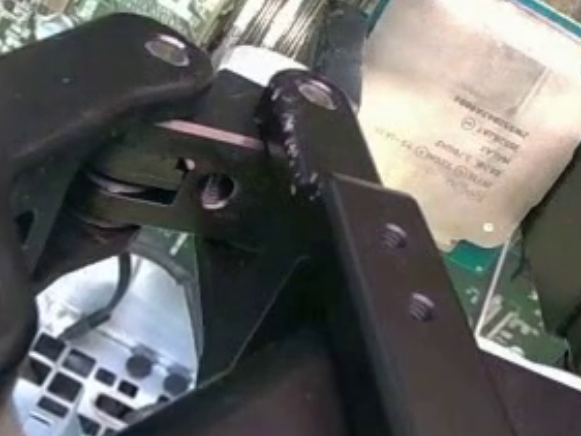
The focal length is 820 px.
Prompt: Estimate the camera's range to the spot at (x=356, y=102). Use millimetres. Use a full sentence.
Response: In this image, the depth of the spot at (x=356, y=102) is roughly 120 millimetres.

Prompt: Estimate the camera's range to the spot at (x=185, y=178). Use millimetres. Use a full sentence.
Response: In this image, the depth of the spot at (x=185, y=178) is roughly 109 millimetres.

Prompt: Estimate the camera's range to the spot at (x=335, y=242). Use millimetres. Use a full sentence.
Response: In this image, the depth of the spot at (x=335, y=242) is roughly 82 millimetres.

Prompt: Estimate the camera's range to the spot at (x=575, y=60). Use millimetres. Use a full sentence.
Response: In this image, the depth of the spot at (x=575, y=60) is roughly 133 millimetres.

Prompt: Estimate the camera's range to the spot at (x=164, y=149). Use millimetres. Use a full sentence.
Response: In this image, the depth of the spot at (x=164, y=149) is roughly 104 millimetres.

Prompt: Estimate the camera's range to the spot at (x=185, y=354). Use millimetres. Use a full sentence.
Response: In this image, the depth of the spot at (x=185, y=354) is roughly 352 millimetres.

